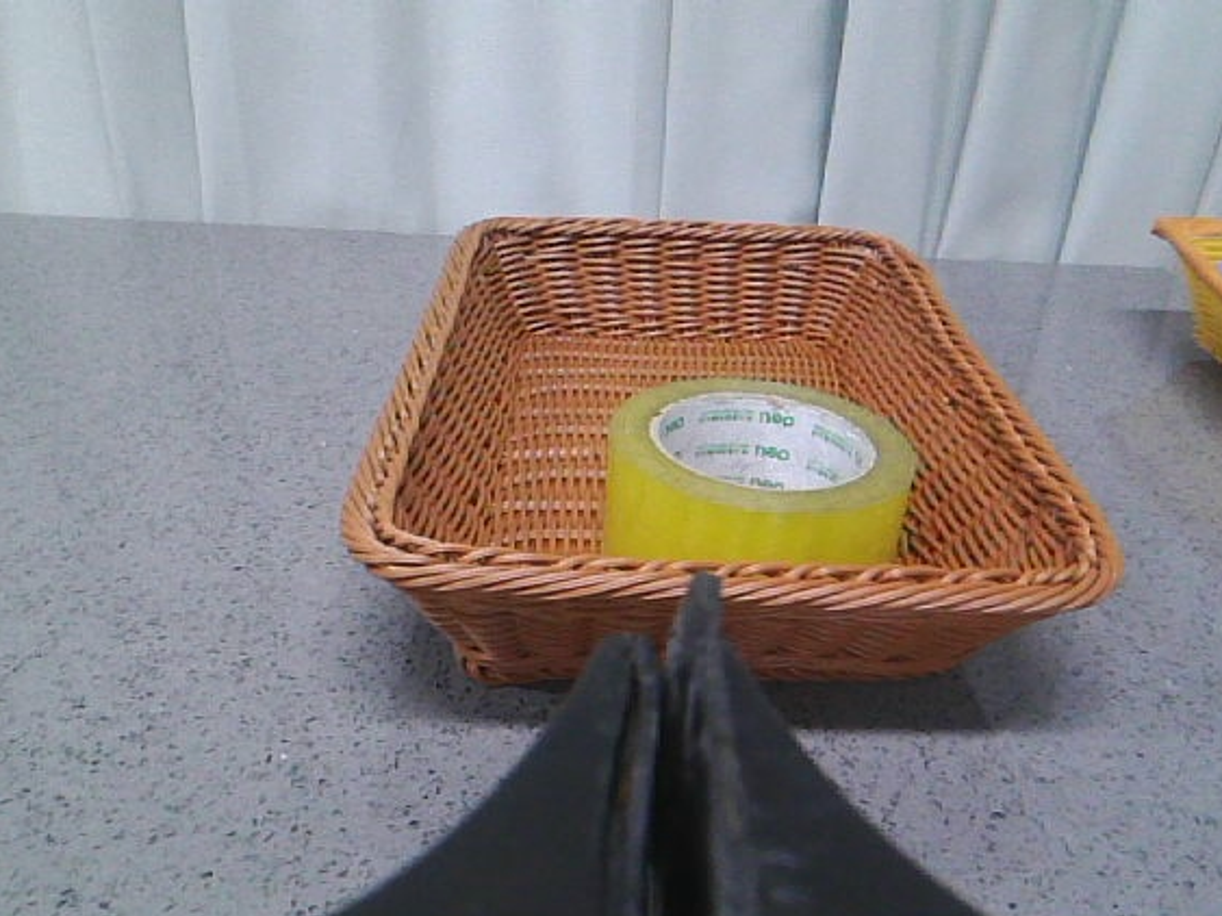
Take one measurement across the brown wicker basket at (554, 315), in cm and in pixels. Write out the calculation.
Actual span ≈ 24.3 cm
Edge pixels: (365, 451), (1053, 451)
Apparent span = 1053 - 365 = 688 px
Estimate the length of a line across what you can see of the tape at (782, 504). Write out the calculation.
Actual span ≈ 10.4 cm
Edge pixels: (609, 466), (912, 475)
Apparent span = sqrt((912 - 609)^2 + (475 - 466)^2) = 303 px
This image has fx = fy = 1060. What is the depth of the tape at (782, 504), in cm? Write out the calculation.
Distance = focal length * actual span / apparent span = 1060 * 10.4 / 303 = 36.4 cm
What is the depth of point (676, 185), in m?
0.760
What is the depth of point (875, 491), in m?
0.353
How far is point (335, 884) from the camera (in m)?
0.287
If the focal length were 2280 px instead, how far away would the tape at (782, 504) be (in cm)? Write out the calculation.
Distance = focal length * actual span / apparent span = 2280 * 10.4 / 303 = 78.3 cm
